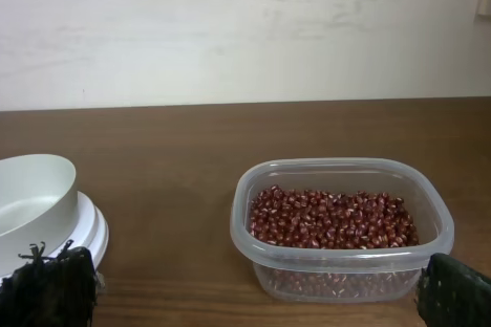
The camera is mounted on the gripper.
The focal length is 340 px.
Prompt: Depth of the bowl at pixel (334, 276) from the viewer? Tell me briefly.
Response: The distance from the camera to the bowl at pixel (334, 276) is 23.1 cm.

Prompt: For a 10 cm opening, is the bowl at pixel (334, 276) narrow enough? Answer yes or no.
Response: no

